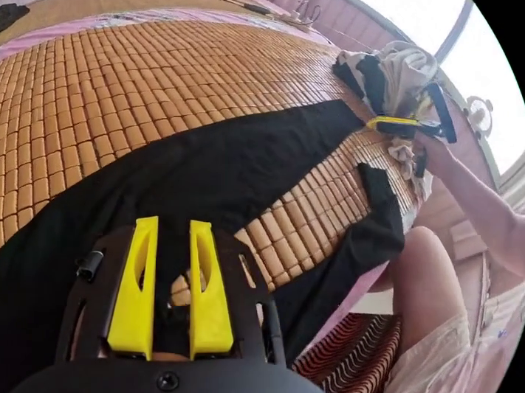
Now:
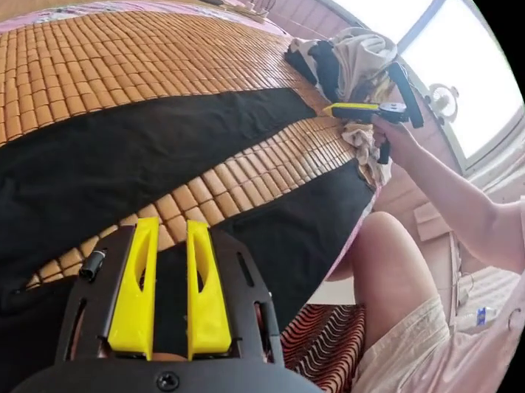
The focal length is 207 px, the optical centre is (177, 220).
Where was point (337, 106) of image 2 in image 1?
[382, 120]
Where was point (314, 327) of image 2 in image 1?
[355, 333]
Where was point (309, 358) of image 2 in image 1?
[349, 361]
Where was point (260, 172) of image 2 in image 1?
[320, 184]
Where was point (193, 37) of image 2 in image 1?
[250, 49]
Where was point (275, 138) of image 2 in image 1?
[332, 152]
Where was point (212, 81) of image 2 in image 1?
[273, 95]
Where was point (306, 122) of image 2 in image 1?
[356, 136]
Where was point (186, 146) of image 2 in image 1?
[259, 157]
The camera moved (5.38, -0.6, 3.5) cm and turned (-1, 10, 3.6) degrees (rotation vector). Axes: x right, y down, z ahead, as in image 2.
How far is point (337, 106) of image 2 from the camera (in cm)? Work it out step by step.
Same point in image 1: (382, 120)
Lens distortion: too large to triangulate
Depth ≈ 50.4 cm
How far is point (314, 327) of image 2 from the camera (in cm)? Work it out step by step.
Same point in image 1: (355, 333)
Lens distortion: too large to triangulate
Depth ≈ 34.1 cm
